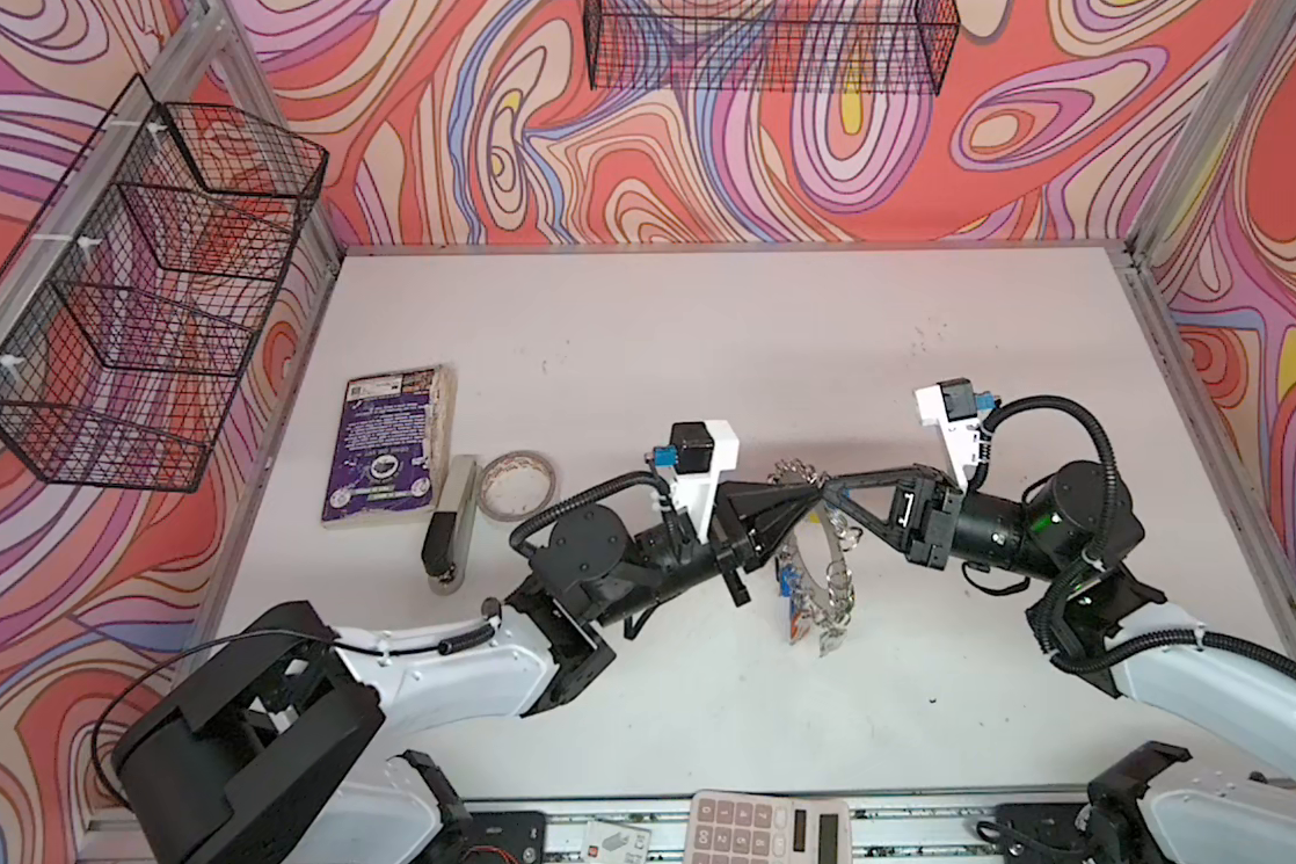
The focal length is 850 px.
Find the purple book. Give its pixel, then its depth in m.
(388, 462), 0.975 m
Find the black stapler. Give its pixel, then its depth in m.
(444, 550), 0.865 m
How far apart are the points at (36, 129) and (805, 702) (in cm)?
86.6
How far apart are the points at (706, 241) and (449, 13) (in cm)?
48.0
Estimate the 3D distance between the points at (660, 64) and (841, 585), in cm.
67.1
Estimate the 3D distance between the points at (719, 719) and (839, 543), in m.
0.268
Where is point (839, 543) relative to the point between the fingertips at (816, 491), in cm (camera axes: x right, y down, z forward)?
1.7, 3.9, -1.7
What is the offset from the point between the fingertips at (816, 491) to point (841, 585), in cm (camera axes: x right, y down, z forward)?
1.9, 7.6, -0.8
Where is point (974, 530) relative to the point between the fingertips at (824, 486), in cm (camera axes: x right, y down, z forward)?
11.3, 2.8, -4.0
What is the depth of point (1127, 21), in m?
1.034
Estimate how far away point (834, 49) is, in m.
1.051
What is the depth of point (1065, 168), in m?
1.199
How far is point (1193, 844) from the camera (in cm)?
60.6
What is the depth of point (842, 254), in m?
1.288
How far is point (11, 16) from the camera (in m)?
0.695
